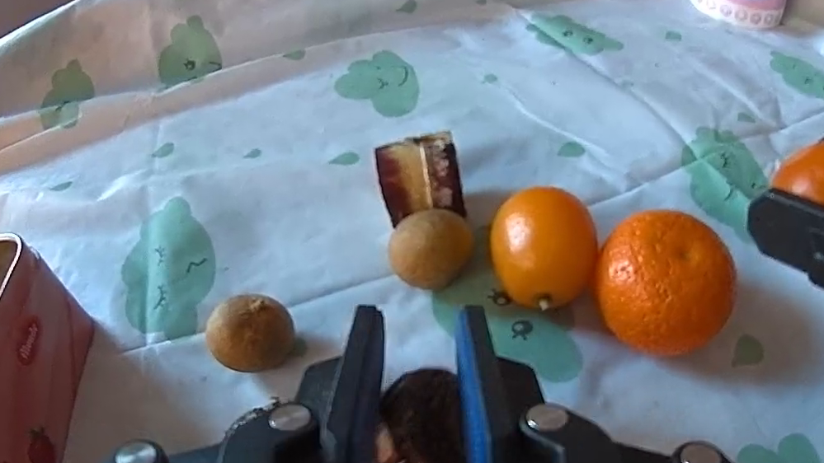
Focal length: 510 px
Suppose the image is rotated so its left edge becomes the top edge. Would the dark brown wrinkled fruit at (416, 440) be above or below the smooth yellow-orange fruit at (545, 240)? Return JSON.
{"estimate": "above"}

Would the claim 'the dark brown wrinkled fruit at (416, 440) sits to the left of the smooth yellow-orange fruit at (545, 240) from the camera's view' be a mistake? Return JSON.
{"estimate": "no"}

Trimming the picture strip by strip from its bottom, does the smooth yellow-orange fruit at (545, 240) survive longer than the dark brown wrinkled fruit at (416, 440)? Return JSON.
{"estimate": "yes"}

